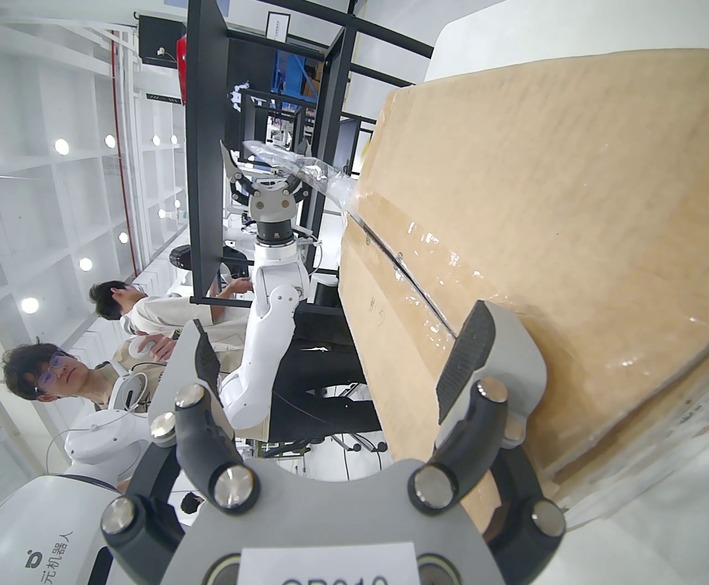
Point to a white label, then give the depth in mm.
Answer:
[328, 565], 57 mm

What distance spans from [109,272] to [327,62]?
547.4cm

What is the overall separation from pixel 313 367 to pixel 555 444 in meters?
0.934

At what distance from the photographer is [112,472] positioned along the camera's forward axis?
0.458 m

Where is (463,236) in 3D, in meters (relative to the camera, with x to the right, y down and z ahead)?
(0.058, -0.031, 0.130)

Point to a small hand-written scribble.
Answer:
(381, 311)

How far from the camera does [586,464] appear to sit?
0.076 metres

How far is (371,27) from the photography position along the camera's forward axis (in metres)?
0.573

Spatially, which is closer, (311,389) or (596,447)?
(596,447)

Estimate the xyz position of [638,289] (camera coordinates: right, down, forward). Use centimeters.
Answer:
(7.8, -0.3, 6.5)

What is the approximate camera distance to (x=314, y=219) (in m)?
0.788

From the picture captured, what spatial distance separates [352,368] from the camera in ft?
3.350

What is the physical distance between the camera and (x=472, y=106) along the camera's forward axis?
125 millimetres

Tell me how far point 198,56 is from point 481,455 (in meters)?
0.838

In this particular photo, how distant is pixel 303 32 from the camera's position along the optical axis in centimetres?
282.9

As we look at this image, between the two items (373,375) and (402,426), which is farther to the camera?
(373,375)

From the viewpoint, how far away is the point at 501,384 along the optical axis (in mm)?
73

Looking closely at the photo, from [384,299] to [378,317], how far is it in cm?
4.7

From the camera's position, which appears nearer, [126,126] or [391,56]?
[391,56]
